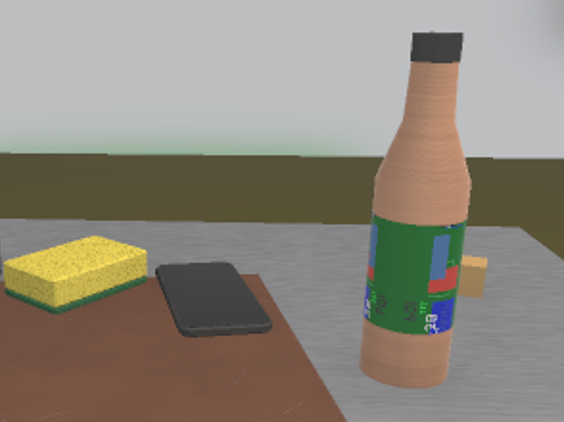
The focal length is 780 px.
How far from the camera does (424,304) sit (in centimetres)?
52.7

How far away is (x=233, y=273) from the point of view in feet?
2.37

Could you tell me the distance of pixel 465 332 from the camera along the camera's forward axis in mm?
643

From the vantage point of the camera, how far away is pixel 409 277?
52.3 centimetres

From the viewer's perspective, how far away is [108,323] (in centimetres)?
61.4

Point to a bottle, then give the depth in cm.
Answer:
(419, 227), 51.4 cm

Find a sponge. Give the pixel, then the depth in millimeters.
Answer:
(75, 273), 634 millimeters
